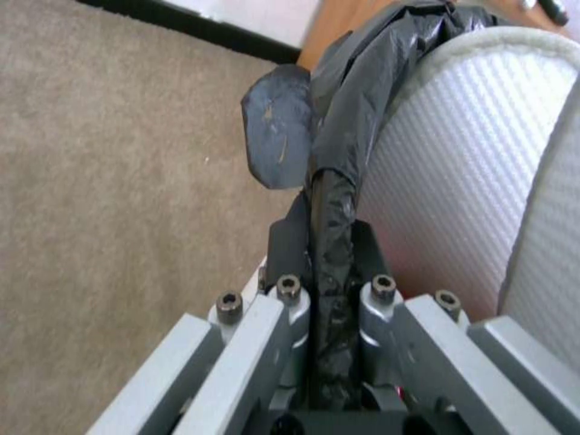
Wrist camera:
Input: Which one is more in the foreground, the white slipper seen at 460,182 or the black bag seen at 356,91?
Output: black bag
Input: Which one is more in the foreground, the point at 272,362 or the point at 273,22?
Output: point at 272,362
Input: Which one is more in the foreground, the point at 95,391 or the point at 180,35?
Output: point at 95,391
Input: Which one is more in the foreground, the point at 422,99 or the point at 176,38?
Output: point at 422,99
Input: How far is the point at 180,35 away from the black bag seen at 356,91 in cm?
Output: 75
